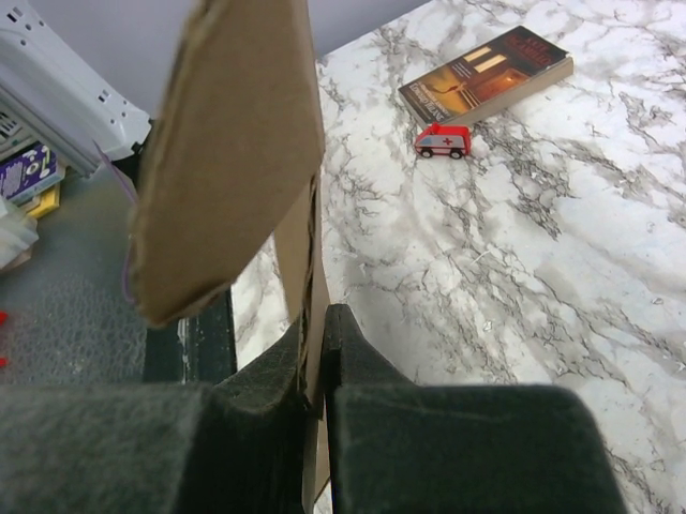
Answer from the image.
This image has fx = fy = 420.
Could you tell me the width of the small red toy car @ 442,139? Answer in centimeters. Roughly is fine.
4 cm
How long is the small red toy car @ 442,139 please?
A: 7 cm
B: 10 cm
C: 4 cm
A
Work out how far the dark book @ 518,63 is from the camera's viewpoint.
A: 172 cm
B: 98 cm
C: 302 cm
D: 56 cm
D
